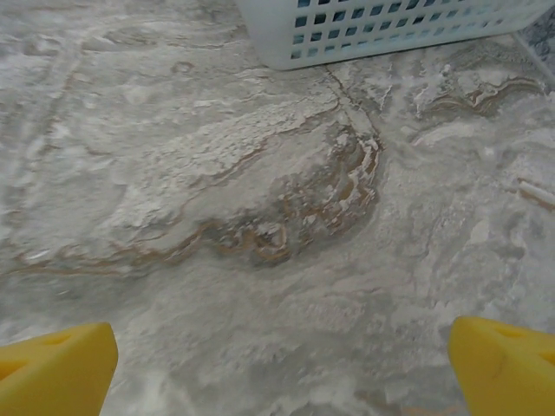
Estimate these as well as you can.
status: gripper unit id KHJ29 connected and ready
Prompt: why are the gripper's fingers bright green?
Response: they're not green, they're yellow

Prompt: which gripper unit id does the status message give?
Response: KHJ29

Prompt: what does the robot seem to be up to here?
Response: it's hard to say for sure, but the open gripper seems to be hovering over the surface, maybe before or after handling something.

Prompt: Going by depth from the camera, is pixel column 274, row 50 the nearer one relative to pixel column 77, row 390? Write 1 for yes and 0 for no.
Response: 0

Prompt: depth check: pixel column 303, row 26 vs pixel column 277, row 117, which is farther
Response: Pixel column 277, row 117 is further away.

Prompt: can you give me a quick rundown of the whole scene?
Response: a grey stone-look surface with brown and whitish veins fills most of the view. a pale plastic basket with square holes sits at the top edge, partly cut off. two yellow gripper fingers poke in from the lower left and lower right corners.

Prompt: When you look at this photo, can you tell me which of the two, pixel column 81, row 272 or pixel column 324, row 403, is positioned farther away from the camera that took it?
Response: Pixel column 81, row 272 is further.

